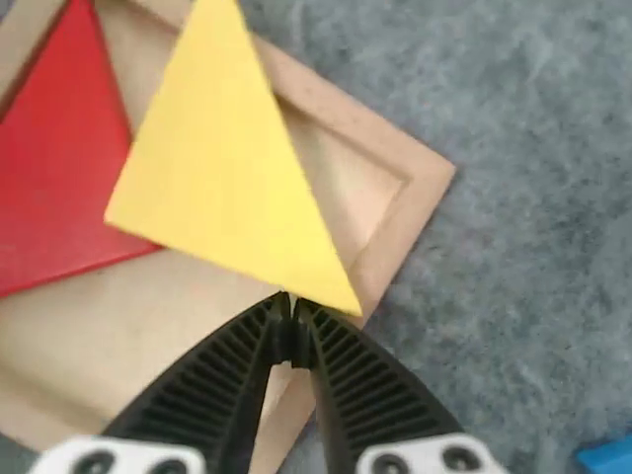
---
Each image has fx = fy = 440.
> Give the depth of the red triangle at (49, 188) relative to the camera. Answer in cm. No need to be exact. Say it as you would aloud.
twelve centimetres
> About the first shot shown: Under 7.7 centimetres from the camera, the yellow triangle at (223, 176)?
nope
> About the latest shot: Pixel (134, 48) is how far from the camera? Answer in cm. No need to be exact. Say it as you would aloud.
twelve centimetres
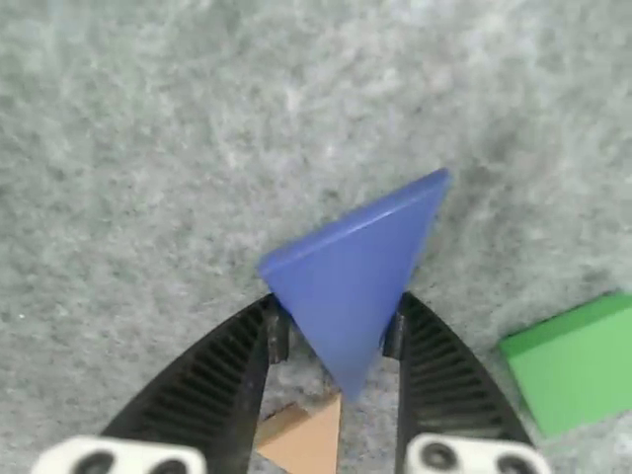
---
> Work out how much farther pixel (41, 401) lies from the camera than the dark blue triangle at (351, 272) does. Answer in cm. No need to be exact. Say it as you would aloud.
two centimetres
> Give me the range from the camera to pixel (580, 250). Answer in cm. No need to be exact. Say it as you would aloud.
eleven centimetres
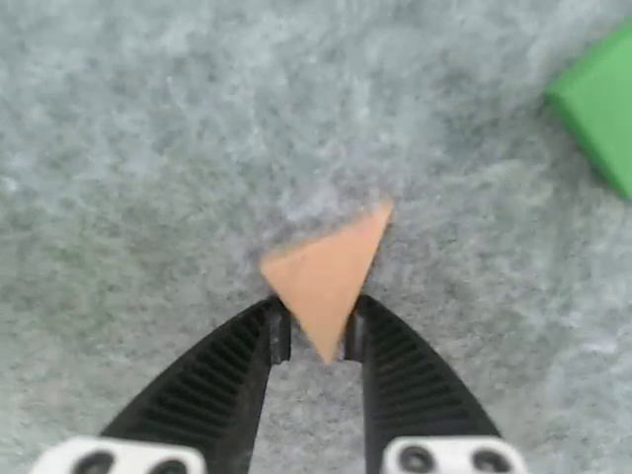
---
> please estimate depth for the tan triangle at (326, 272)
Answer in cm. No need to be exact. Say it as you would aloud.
eleven centimetres
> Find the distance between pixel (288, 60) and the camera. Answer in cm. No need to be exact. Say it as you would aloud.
ten centimetres
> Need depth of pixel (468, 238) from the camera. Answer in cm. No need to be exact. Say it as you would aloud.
twelve centimetres
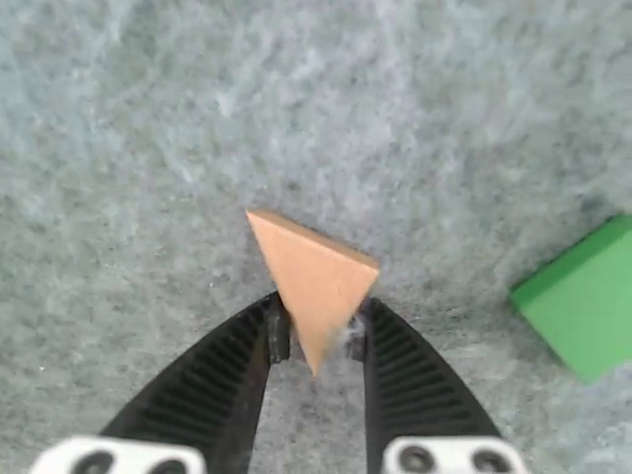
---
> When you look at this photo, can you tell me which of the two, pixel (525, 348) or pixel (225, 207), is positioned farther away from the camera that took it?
pixel (525, 348)
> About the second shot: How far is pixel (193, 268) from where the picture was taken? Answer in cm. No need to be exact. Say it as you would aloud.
twelve centimetres
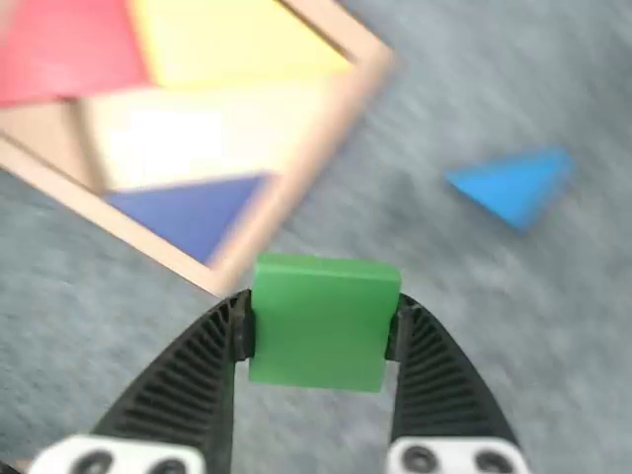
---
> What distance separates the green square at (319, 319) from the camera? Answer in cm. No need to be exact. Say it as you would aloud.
twelve centimetres
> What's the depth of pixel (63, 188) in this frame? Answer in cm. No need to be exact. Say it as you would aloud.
eighteen centimetres
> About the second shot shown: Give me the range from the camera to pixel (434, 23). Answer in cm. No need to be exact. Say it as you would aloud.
nine centimetres
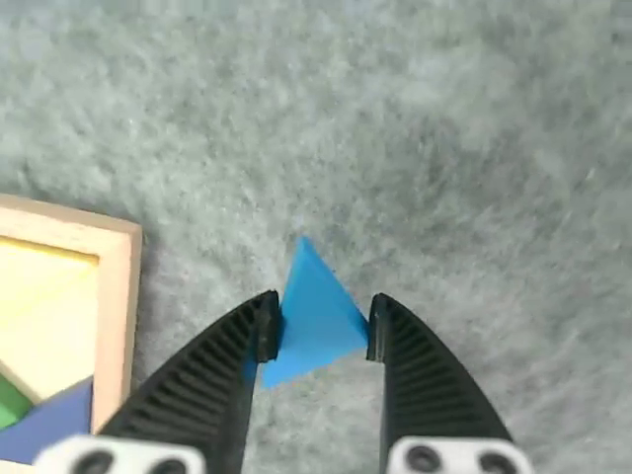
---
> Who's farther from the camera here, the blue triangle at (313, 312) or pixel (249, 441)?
pixel (249, 441)
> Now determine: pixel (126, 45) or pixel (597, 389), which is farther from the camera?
pixel (597, 389)
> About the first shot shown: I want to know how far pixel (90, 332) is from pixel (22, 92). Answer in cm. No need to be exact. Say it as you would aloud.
seven centimetres
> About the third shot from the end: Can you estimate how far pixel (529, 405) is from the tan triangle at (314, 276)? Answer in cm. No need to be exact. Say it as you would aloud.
eight centimetres
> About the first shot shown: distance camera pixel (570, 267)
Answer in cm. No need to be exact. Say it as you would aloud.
fourteen centimetres
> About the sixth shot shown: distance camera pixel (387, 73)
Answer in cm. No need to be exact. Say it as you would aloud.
thirteen centimetres
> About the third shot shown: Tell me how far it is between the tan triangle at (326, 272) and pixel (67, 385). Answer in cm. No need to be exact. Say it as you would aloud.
nine centimetres
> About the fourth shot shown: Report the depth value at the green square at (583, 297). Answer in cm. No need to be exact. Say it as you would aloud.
twelve centimetres
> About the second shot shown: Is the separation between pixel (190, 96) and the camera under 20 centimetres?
yep
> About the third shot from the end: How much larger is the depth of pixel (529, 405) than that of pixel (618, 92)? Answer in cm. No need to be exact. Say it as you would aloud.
four centimetres
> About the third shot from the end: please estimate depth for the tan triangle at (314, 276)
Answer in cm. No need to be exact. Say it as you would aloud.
eleven centimetres
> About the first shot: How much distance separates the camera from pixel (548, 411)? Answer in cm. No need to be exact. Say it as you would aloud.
fourteen centimetres
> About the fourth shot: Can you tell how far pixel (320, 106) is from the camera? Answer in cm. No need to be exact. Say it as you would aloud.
ten centimetres
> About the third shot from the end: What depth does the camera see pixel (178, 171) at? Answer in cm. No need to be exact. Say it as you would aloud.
ten centimetres
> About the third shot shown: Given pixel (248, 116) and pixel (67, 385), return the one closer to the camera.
pixel (248, 116)
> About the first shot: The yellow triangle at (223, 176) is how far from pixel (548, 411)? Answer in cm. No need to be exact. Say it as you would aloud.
twelve centimetres
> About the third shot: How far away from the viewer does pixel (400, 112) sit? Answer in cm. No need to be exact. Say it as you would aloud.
ten centimetres
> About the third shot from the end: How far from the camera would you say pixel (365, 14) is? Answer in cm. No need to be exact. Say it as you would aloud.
nine centimetres
